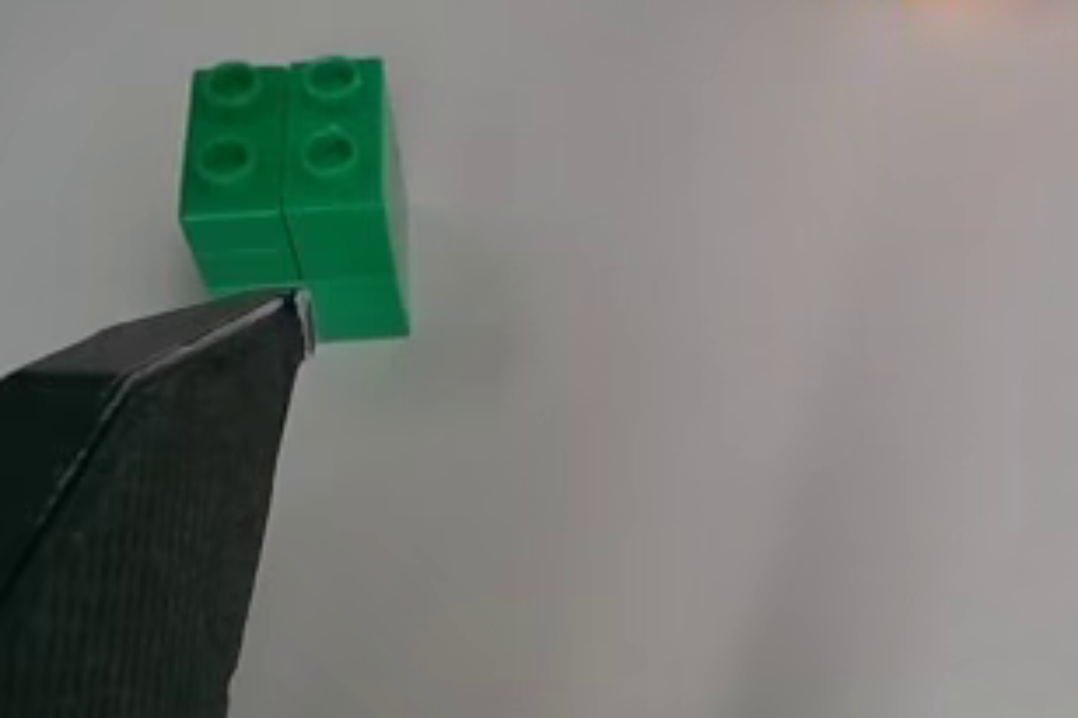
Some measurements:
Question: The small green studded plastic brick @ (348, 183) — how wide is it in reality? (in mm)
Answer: 17 mm

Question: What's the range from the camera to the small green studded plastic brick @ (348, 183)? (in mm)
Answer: 207 mm

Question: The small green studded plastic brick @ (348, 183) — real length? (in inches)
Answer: 1.8 in

